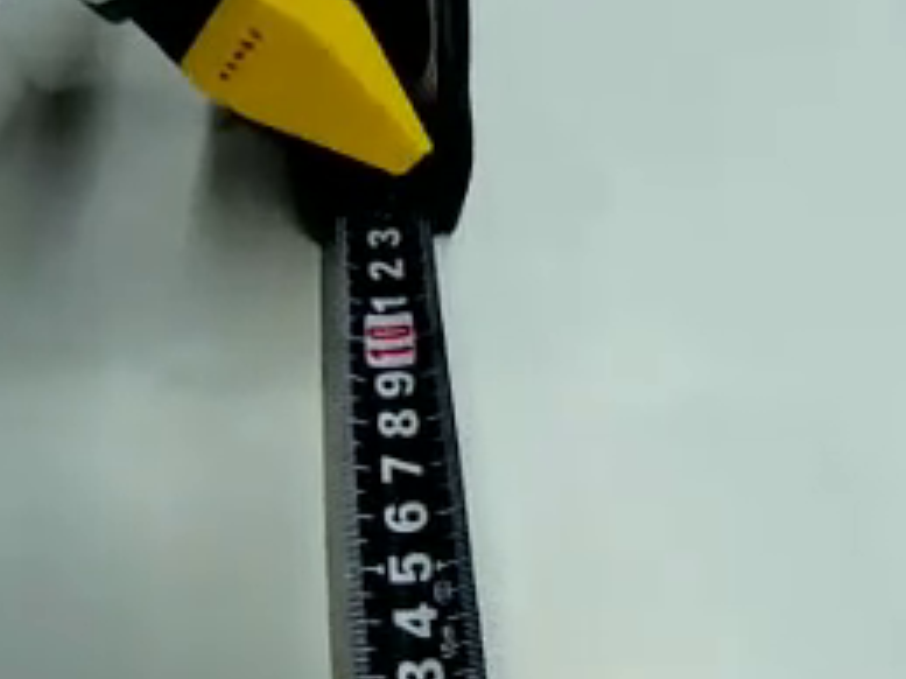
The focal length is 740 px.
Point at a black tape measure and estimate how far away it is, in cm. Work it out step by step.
Pixel: (397, 474)
Edges: (335, 541), (467, 524)
Apparent span = √((467 − 335)² + (541 − 524)²) = 133 px
Actual span ≈ 2.4 cm
Depth = focal length × actual span ÷ apparent span = 740 × 2.4 ÷ 133 = 13.4 cm
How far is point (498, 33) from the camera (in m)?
0.227
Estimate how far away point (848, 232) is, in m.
0.186
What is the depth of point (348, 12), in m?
0.133
